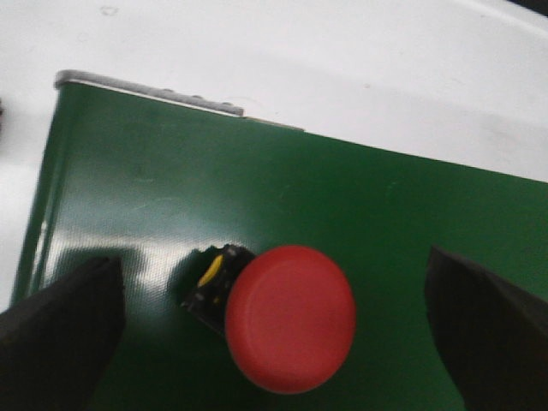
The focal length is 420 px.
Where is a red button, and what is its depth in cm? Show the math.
Pixel: (289, 321)
Edge pixels: (290, 246), (290, 393)
Apparent size = 393 − 246 = 147 px
Real size ≈ 4.0 cm
Depth = focal length × real size / apparent size = 420 × 4.0 / 147 = 11.4 cm
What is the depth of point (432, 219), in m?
0.23
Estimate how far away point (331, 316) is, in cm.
12.4
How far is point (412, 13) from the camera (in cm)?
33.8
